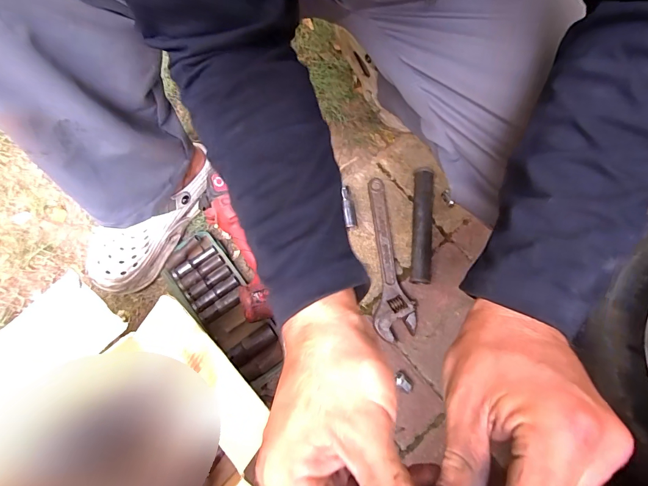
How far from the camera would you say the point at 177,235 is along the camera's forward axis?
61.5 centimetres

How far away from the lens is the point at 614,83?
21.9 centimetres

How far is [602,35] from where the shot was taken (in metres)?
0.23

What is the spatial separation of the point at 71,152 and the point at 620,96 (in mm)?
462

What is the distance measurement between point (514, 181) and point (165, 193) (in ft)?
1.49

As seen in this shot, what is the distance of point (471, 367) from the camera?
20.0 centimetres

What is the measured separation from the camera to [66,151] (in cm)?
36.2

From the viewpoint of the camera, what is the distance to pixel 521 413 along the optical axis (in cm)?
17.0

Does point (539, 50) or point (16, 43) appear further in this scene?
point (539, 50)

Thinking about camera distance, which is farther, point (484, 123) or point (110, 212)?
point (110, 212)

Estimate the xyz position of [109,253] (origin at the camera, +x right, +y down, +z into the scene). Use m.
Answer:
(-0.337, 0.016, 0.564)

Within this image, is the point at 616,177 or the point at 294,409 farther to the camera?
the point at 616,177

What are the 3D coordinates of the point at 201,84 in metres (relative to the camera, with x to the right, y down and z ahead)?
(-0.093, -0.120, 0.273)

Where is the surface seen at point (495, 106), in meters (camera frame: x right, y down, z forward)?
(0.181, -0.143, 0.378)

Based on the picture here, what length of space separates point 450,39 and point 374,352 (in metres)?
0.36

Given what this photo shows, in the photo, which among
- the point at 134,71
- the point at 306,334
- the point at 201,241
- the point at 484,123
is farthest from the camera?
the point at 201,241

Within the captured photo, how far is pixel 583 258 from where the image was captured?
211 millimetres

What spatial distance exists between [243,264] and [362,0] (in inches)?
16.51

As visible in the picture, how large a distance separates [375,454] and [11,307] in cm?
67.7

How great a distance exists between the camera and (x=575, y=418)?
157 millimetres

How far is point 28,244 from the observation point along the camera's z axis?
0.61 metres

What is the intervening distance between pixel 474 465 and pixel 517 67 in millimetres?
368

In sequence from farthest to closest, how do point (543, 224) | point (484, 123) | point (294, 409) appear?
point (484, 123), point (543, 224), point (294, 409)
